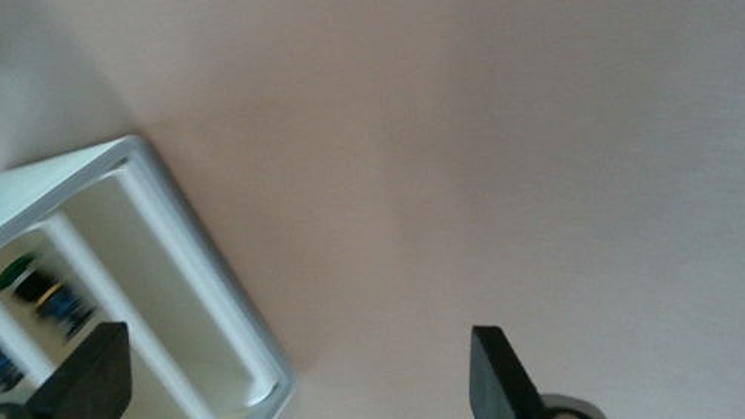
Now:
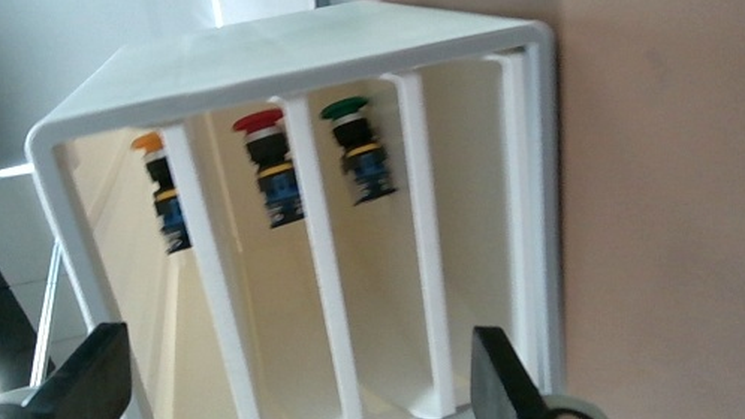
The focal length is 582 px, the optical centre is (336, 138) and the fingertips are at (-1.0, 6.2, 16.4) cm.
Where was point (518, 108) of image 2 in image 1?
[147, 198]
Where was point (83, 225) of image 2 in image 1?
out of view
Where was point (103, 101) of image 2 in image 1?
out of view
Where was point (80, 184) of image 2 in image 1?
out of view
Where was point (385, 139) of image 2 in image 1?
[63, 277]
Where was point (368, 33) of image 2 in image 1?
[2, 202]
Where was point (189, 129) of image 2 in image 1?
out of view
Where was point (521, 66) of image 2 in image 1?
[133, 169]
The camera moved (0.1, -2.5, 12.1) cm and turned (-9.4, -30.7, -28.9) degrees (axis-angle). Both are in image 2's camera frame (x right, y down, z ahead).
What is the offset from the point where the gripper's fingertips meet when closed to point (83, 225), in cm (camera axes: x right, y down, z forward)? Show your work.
Same point in image 1: out of view, so can't triangulate
Depth by eye ≈ 30.9 cm
Right of the camera ≈ -13.6 cm
Down from the camera ≈ 4.7 cm
Offset = (right, down, depth) − fingertips = (-13.6, 4.7, 30.9) − (-1.0, 6.2, 16.4) = (-12.6, -1.5, 14.5) cm
Would closing now pinch that exact spot? no
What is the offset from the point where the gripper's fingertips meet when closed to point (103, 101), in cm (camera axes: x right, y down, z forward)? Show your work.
Same point in image 1: out of view, so can't triangulate
Depth by eye ≈ 31.2 cm
Right of the camera = (x − centre x) × depth / focal length = (103 − 336) × 31.2 / 582 = -12.5 cm
Down from the camera = (y − centre y) × depth / focal length = (101 − 138) × 31.2 / 582 = -2.0 cm
Offset = (right, down, depth) − fingertips = (-12.5, -2.0, 31.2) − (-1.0, 6.2, 16.4) = (-11.5, -8.2, 14.8) cm
Would closing now pinch that exact spot? no
